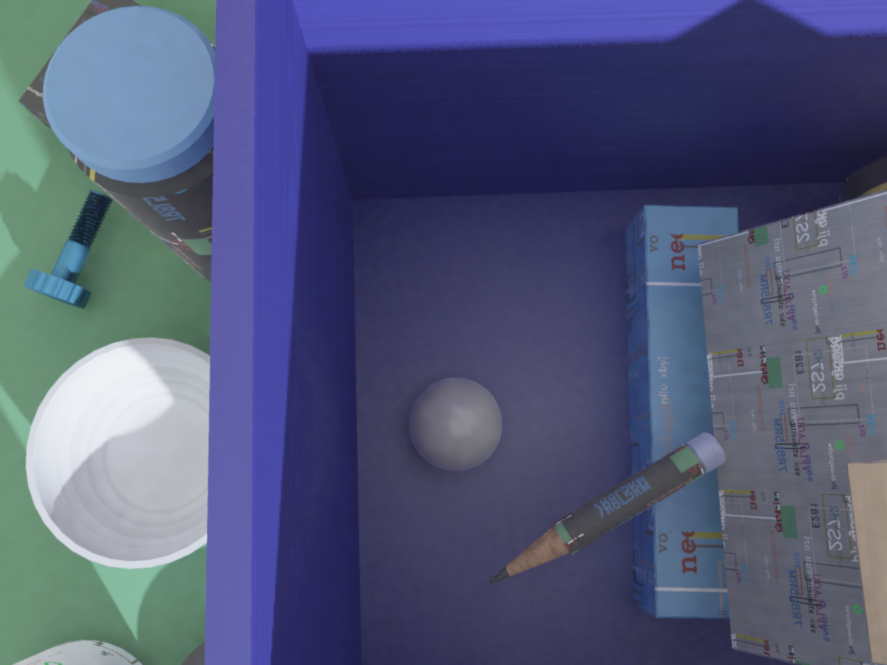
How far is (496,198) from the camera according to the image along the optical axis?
402 mm

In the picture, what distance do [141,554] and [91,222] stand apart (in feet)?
0.53

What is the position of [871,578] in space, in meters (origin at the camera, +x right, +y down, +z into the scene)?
(0.114, 0.065, 0.207)

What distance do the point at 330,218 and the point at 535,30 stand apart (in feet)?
0.34

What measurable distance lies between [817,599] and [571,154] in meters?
0.21

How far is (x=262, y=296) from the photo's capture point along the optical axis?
178 mm

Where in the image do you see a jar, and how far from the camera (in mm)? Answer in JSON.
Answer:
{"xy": [142, 120], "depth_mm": 247}

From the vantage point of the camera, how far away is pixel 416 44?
0.859ft

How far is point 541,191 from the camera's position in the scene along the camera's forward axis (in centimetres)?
39.9

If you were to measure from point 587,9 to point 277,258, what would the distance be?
13.1 cm

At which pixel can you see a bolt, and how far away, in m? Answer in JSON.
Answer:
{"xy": [73, 256], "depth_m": 0.377}

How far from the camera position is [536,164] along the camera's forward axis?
0.36 metres

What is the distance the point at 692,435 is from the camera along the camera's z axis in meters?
0.34

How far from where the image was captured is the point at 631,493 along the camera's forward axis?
0.982 feet

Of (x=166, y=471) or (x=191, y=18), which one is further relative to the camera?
(x=191, y=18)

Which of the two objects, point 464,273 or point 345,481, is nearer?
point 345,481

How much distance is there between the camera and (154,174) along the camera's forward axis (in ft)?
0.83

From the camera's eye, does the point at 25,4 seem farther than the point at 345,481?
Yes

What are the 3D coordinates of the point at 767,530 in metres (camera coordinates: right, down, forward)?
(0.121, 0.074, 0.290)
